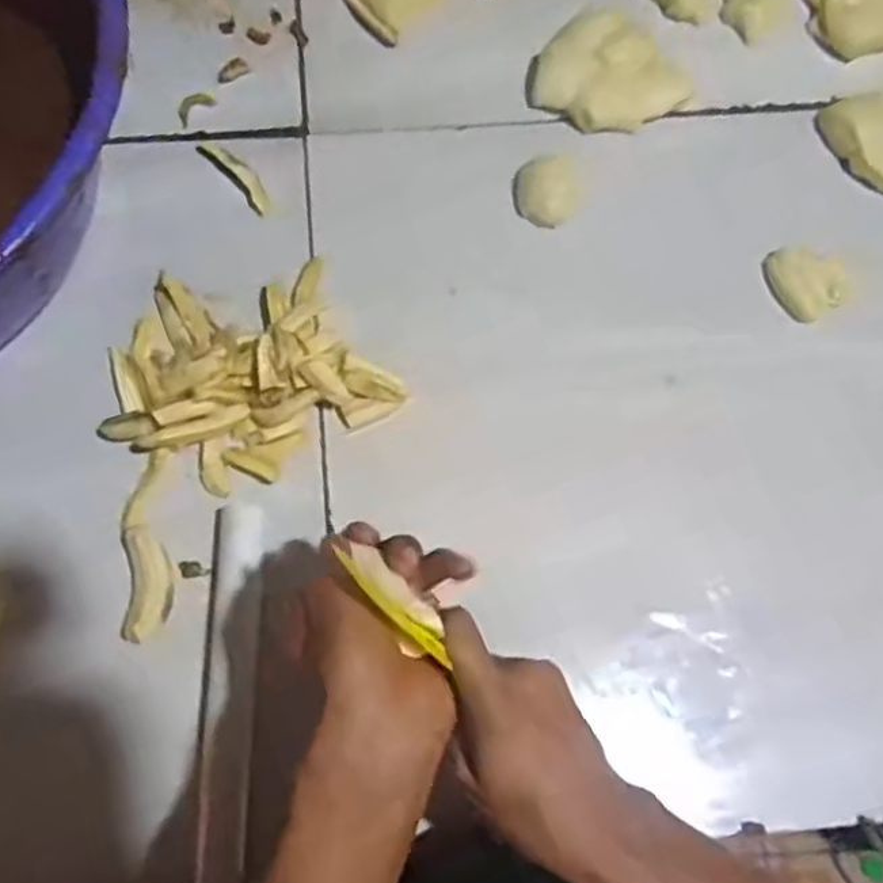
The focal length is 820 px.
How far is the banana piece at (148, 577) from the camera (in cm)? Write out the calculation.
Edges: (146, 524), (144, 641)
Actual span ≈ 7.0 cm
Apparent span = √((146 − 144)² + (641 − 524)²) = 117 px
Distance = focal length × actual span / apparent span = 820 × 7.0 / 117 = 49.1 cm
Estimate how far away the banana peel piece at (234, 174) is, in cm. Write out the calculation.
Edges: (201, 143), (267, 214)
Actual span ≈ 7.1 cm
Apparent span = √((267 − 201)² + (214 − 143)²) = 97 px
Distance = focal length × actual span / apparent span = 820 × 7.1 / 97 = 60.0 cm
